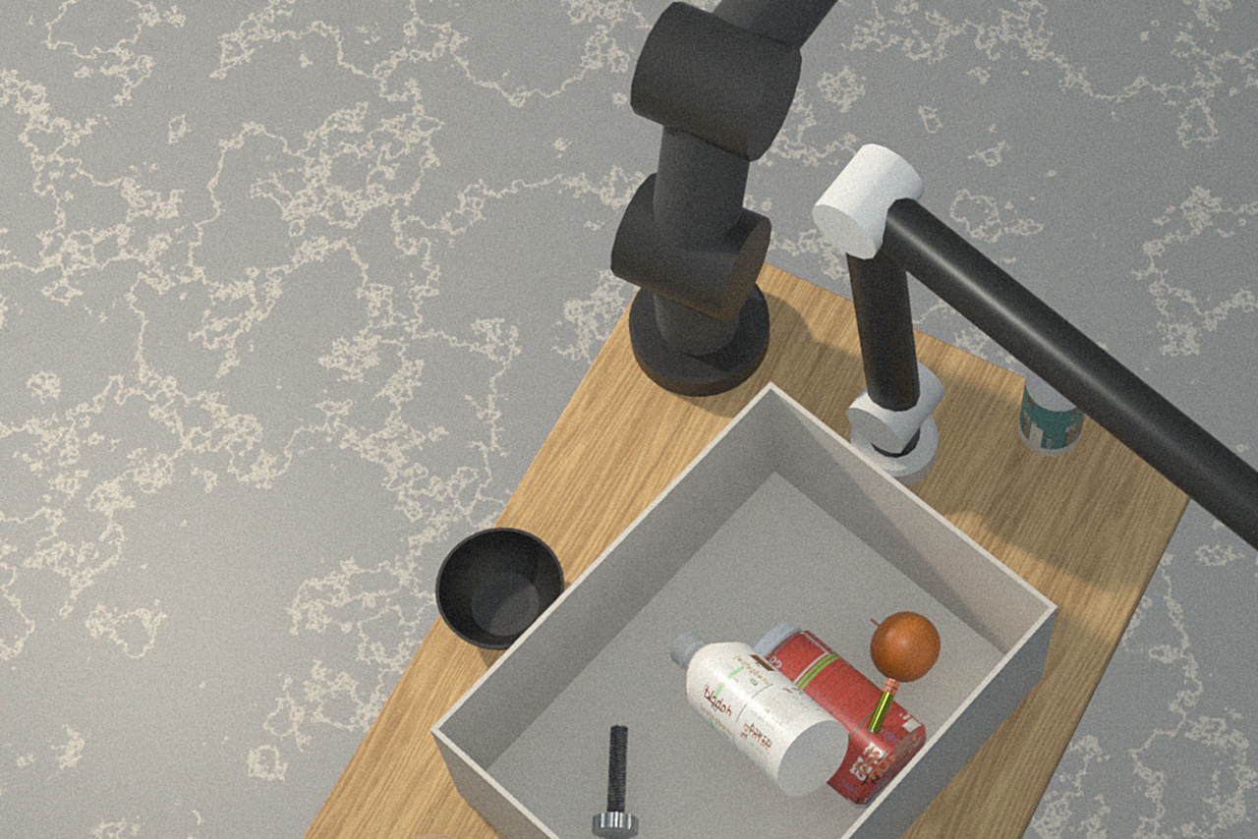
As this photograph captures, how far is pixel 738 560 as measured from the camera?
86.86 inches

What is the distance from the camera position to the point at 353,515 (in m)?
3.04

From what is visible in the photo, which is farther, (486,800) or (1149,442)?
(486,800)

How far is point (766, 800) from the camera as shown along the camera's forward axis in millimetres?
2113

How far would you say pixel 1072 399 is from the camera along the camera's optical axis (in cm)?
184.4

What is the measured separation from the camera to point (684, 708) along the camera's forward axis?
2152 millimetres

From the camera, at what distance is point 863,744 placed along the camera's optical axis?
2.04 metres

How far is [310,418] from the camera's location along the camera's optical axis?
309.7 centimetres

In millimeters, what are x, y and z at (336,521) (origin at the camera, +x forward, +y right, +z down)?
(3036, -349, 121)

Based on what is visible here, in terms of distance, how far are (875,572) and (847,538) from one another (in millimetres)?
39

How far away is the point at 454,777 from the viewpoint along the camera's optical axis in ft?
6.84

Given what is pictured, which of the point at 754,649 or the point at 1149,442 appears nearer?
the point at 1149,442

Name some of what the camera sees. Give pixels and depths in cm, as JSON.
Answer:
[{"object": "bolt", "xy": [616, 791], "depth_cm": 210.0}, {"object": "battery", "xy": [883, 705], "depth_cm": 203.4}]

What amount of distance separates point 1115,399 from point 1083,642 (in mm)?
388

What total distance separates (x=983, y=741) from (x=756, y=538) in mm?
266

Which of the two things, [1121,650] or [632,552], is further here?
[1121,650]

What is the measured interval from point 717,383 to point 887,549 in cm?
21.8

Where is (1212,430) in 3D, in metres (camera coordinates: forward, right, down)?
(3.004, 0.689, 0.013)
